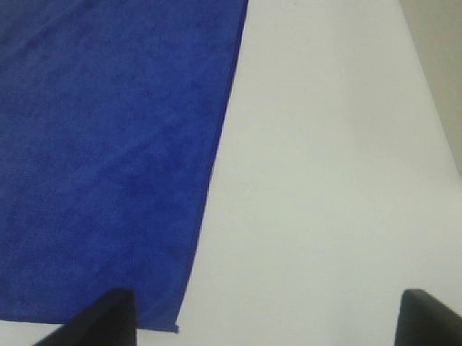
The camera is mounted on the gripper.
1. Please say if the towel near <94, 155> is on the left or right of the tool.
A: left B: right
A
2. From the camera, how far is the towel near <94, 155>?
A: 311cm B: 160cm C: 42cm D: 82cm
C
